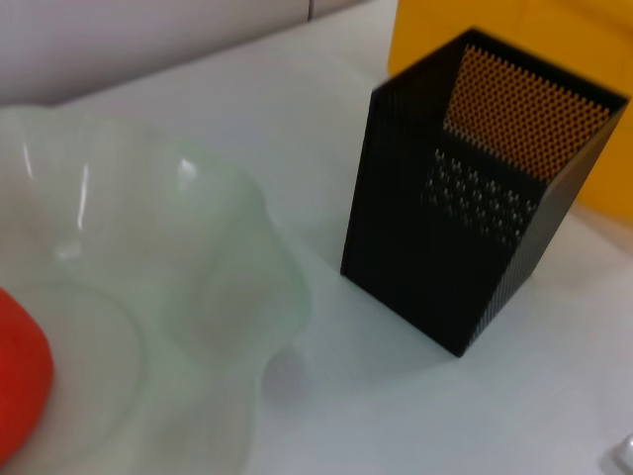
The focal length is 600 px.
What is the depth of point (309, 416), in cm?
25.0
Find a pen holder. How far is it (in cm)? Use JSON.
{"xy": [465, 198], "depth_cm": 21.4}
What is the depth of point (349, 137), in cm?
37.3
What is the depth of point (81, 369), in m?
0.256
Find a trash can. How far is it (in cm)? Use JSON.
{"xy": [435, 208], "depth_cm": 22.7}
